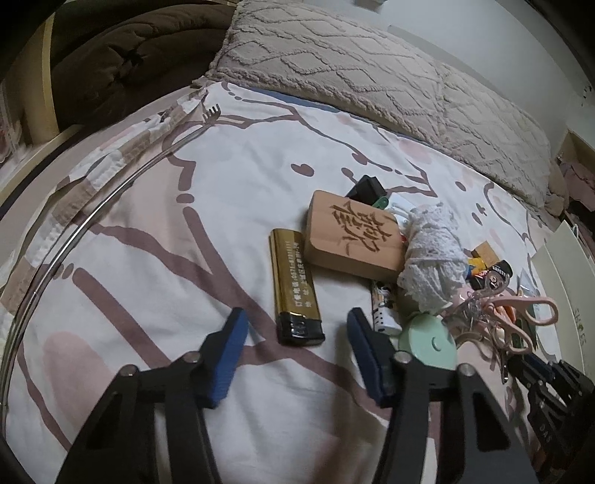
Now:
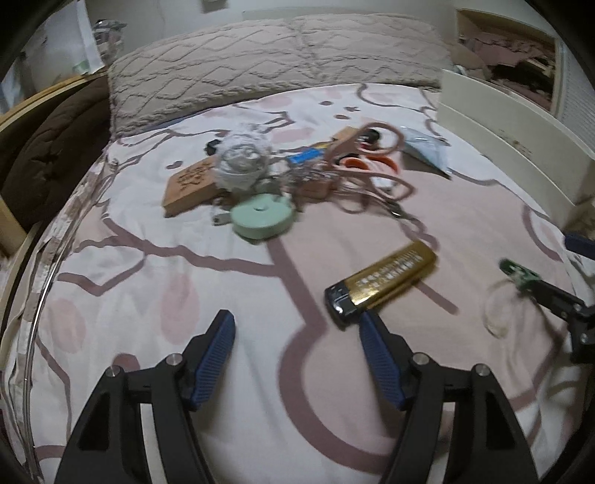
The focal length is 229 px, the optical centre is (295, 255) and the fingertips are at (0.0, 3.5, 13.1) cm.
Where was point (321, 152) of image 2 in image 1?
[473, 272]
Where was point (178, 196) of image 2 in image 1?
[338, 248]
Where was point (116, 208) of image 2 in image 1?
[206, 194]
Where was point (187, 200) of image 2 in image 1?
[345, 264]
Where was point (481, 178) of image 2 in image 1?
[549, 352]
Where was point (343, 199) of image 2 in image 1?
[482, 342]
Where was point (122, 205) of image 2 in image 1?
[216, 195]
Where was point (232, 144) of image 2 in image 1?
[452, 252]
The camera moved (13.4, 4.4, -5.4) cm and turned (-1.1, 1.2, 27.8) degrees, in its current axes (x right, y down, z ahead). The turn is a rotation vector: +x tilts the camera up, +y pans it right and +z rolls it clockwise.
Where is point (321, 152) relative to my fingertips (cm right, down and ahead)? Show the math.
In image 1: (473, 272)
Lens distortion: too large to triangulate
Depth by eye ≈ 23.9 cm
Right of the camera ≈ 2.9 cm
Down from the camera ≈ -11.6 cm
From the fingertips = (right, down, depth) - fingertips = (2.9, -11.6, 23.9) - (0.0, 3.5, 13.1) = (2.9, -15.1, 10.8) cm
If I closed now, would that point be between the fingertips? no
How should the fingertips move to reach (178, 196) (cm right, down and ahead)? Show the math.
In image 1: (338, 248)
Lens distortion: too large to triangulate
Depth by eye ≈ 19.9 cm
Right of the camera ≈ -11.6 cm
Down from the camera ≈ -5.8 cm
From the fingertips = (right, down, depth) - fingertips = (-11.6, -5.8, 19.9) - (0.0, 3.5, 13.1) = (-11.6, -9.3, 6.8) cm
If I closed now, would that point be between the fingertips? no
